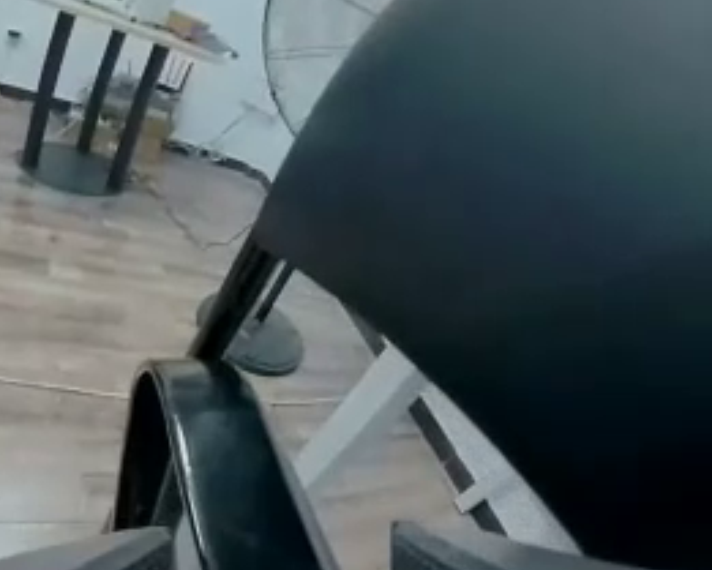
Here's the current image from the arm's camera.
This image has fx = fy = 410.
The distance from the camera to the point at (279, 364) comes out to 1.34 m.
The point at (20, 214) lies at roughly 1.22 m from the camera.
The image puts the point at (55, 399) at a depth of 0.78 m.
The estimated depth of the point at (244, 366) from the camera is 1.25 m.
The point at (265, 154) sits 2.95 m from the camera.
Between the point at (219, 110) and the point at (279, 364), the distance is 2.07 m.
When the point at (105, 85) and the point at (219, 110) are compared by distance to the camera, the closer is the point at (105, 85).
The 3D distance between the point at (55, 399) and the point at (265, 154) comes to 2.50 m.
